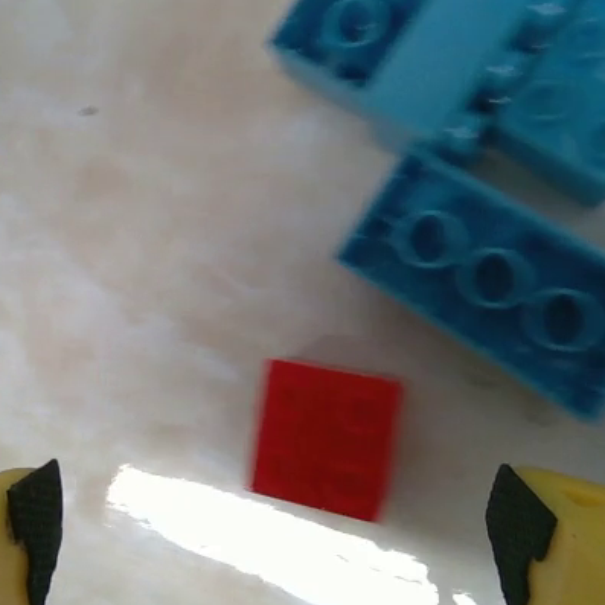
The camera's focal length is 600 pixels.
**2 in: is the loose red lego wider than that? Return a boolean.**
false

